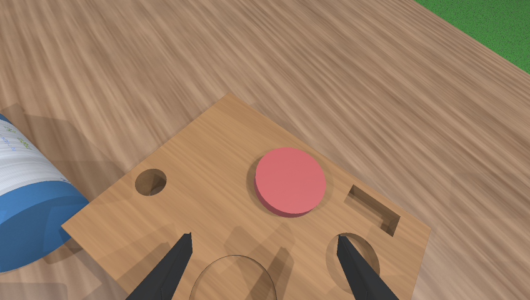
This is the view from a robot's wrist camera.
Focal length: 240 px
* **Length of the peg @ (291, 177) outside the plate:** 1.1cm
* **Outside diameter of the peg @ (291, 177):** 5.2cm
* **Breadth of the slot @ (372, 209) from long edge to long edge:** 1.9cm
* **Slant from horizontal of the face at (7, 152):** 41°
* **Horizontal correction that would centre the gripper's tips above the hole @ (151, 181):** 8.7cm
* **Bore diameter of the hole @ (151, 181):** 2.1cm
